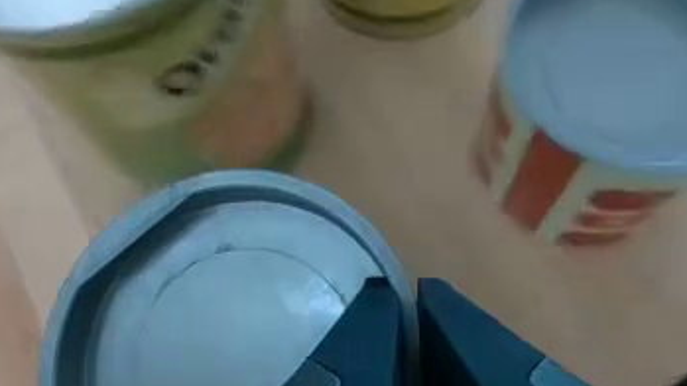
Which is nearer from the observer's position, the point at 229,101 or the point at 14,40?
the point at 14,40

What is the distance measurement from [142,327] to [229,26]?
0.063m

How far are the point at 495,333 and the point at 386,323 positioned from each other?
0.047ft

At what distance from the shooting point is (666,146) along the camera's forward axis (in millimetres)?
137

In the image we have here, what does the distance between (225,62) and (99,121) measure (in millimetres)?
34

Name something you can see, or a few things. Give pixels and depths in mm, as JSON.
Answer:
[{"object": "grey-topped can", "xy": [203, 320], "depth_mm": 117}, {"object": "red label", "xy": [546, 180], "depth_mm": 155}]

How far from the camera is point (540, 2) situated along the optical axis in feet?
0.500

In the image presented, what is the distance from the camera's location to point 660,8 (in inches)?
6.01

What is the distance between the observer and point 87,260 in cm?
11.4

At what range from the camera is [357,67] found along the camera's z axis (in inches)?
8.37

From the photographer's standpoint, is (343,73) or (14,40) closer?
(14,40)

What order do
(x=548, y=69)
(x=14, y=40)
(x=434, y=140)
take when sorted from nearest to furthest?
(x=14, y=40) < (x=548, y=69) < (x=434, y=140)

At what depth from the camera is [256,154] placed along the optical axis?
18.0 cm

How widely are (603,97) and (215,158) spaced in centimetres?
9.7

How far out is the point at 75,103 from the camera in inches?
5.54

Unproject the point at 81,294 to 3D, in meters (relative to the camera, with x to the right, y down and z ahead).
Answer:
(-0.046, 0.018, 0.113)

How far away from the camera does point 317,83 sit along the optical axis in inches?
8.32

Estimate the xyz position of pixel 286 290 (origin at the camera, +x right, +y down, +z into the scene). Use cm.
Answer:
(-1.0, 1.8, 11.8)
